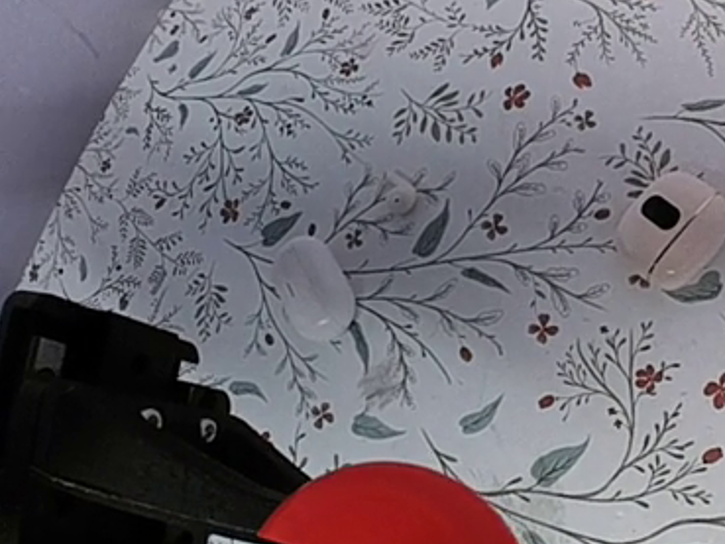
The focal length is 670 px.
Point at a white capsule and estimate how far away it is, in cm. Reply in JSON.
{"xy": [311, 289], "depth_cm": 36.3}
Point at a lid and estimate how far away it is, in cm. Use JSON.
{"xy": [393, 531], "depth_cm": 9.5}
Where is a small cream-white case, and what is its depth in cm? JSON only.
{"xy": [672, 226], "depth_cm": 28.6}
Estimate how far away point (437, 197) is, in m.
0.374
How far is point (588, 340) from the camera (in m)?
0.314
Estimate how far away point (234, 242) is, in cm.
43.3
